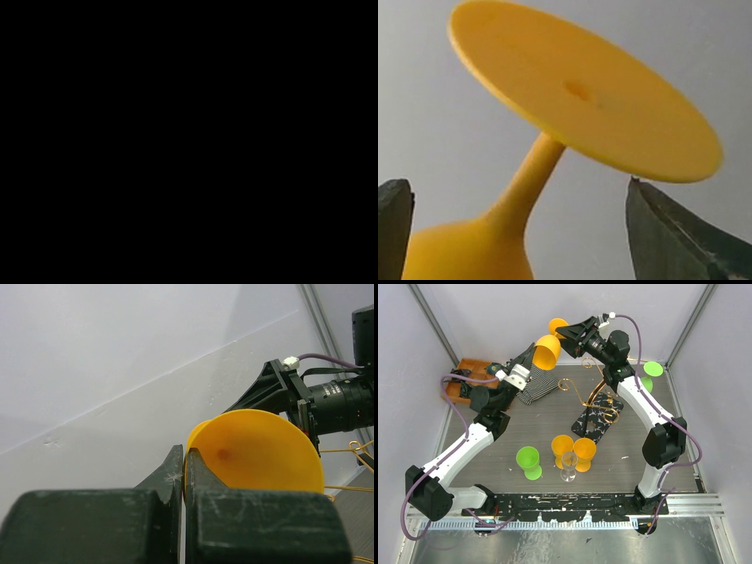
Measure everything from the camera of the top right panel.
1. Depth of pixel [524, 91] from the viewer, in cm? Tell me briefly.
From the lens, pixel [524, 91] is about 12.1 centimetres away.
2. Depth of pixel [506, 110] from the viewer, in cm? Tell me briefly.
From the lens, pixel [506, 110] is about 74.3 centimetres away.
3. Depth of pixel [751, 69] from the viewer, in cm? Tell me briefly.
From the lens, pixel [751, 69] is about 74.6 centimetres away.
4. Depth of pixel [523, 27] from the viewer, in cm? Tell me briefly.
From the lens, pixel [523, 27] is about 15.0 centimetres away.
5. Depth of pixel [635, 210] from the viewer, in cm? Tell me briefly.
From the lens, pixel [635, 210] is about 13.9 centimetres away.
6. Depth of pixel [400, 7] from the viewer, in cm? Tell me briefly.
From the lens, pixel [400, 7] is about 70.3 centimetres away.
